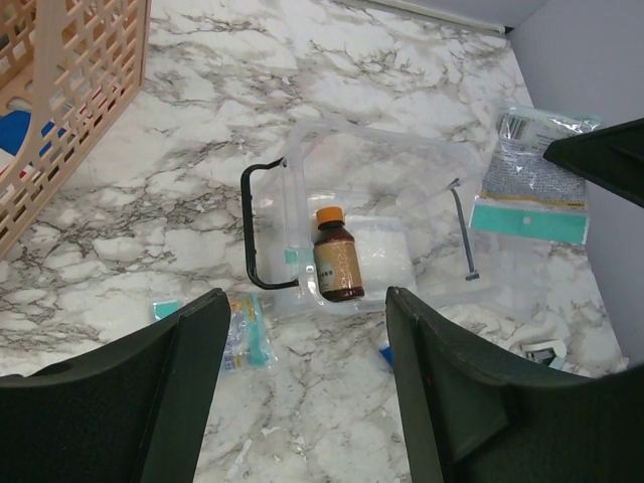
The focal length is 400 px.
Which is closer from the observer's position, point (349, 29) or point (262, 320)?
point (262, 320)

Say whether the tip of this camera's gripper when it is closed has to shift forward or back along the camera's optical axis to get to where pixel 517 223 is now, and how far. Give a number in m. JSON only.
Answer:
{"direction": "forward", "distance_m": 0.141}

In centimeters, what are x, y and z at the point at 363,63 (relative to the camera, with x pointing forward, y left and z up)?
(55.6, -5.4, 25.9)

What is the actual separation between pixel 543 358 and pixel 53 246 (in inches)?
23.08

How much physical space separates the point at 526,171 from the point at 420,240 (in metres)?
0.241

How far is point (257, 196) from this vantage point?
0.424 meters

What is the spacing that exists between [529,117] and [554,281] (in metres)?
0.442

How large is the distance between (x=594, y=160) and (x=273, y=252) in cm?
28.4

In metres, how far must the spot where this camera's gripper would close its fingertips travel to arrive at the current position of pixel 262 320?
0.239

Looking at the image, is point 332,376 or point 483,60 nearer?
point 332,376

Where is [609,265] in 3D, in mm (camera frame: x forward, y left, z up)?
(688, -500, -32)

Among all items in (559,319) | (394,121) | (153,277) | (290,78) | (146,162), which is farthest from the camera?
(559,319)

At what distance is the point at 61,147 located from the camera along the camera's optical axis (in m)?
0.304

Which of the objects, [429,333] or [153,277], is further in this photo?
[153,277]

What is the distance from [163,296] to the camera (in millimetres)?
355

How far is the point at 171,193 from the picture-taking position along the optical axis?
0.383 meters

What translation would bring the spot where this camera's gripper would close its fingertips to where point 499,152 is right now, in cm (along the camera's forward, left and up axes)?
(13.4, -13.3, 8.7)

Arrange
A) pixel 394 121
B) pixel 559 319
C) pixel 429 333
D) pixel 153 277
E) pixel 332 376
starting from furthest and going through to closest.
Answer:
pixel 559 319 > pixel 394 121 > pixel 332 376 > pixel 153 277 > pixel 429 333

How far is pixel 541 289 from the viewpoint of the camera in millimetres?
602

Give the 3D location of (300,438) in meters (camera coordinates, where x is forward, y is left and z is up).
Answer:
(0.377, 0.024, -0.184)

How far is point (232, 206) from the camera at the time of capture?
409 millimetres

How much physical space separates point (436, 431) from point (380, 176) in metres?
0.437

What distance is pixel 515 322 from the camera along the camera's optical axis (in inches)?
21.90

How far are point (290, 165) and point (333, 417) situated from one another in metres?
0.253

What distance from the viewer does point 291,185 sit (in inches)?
12.10

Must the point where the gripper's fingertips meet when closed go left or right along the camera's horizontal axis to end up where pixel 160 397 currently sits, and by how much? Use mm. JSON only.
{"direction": "left", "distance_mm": 29}

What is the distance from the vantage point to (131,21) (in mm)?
298
